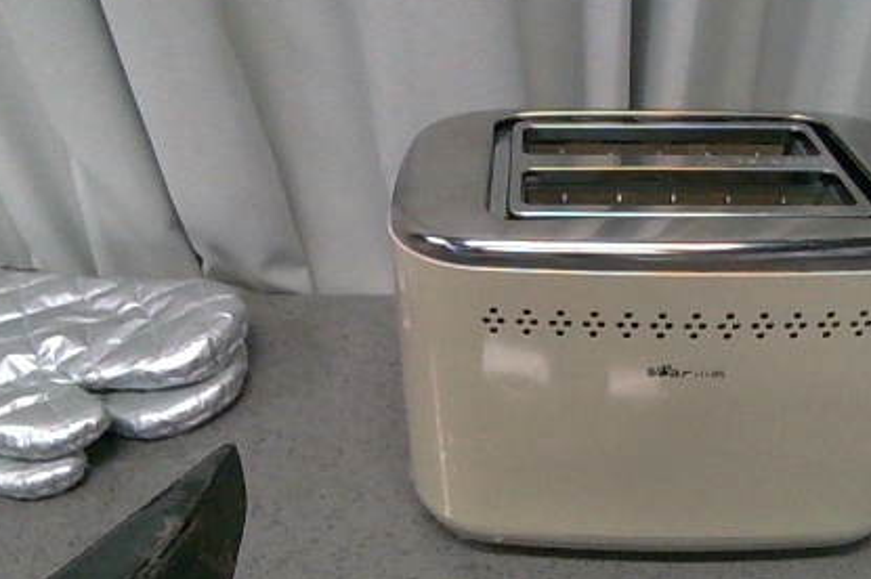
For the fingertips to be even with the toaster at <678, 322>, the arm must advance 0.202 meters.
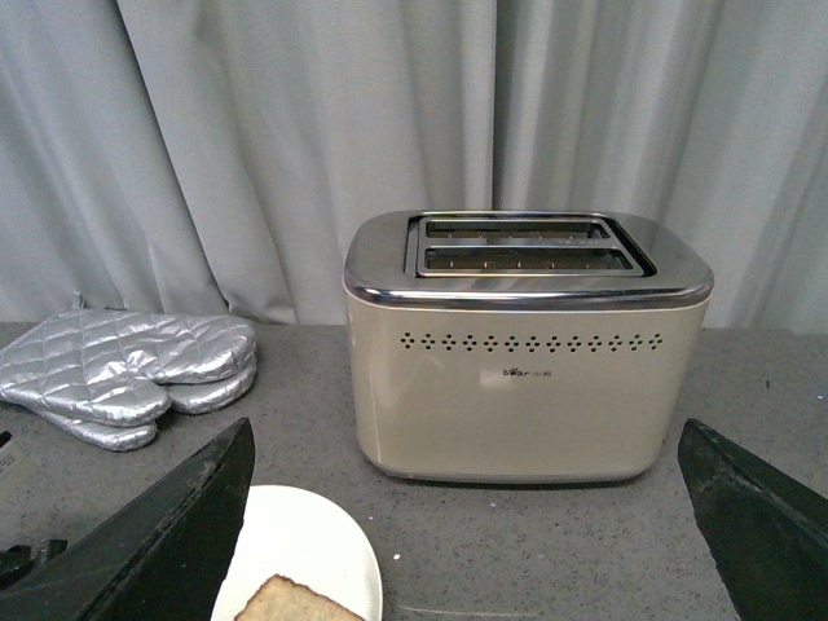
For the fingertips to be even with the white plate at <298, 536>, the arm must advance 0.161 meters.
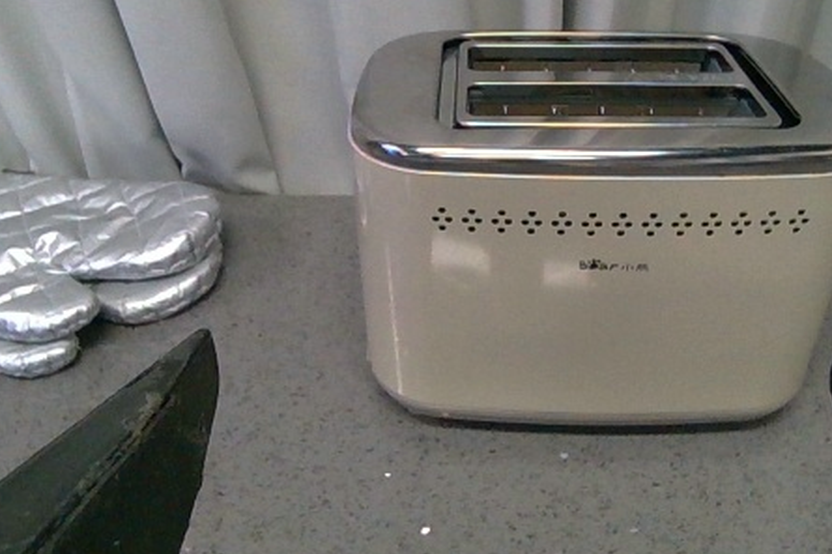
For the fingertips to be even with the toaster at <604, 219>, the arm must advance 0.201 meters.
